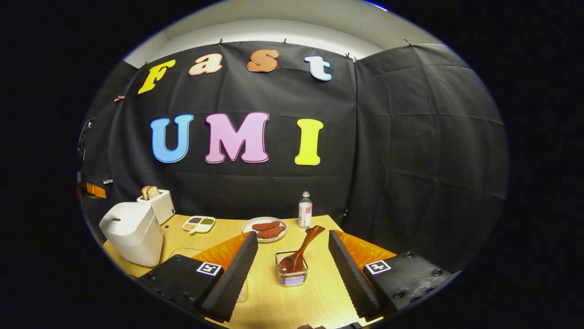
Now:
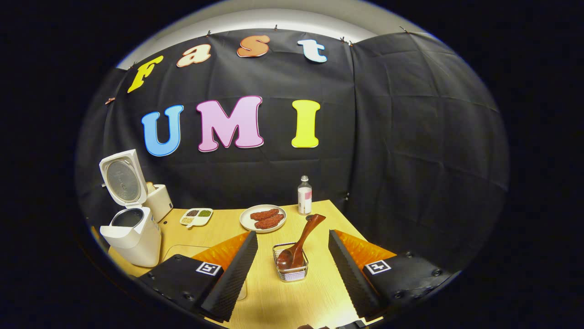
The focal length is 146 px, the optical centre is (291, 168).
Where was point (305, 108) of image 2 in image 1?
[309, 127]
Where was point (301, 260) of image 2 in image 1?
[301, 266]
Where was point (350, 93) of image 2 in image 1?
[352, 112]
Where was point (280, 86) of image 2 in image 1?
[286, 103]
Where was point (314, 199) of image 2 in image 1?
[314, 214]
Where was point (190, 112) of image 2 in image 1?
[200, 122]
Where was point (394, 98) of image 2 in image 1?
[394, 117]
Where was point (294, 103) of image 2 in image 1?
[298, 121]
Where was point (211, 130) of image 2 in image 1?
[219, 143]
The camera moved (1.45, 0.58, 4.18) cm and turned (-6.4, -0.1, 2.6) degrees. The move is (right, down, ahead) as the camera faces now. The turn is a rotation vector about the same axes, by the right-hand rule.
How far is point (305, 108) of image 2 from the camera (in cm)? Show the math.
Same point in image 1: (309, 127)
Lens distortion: too large to triangulate
Depth ≈ 75.5 cm
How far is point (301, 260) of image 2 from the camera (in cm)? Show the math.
Same point in image 1: (301, 266)
Lens distortion: too large to triangulate
Depth ≈ 26.9 cm
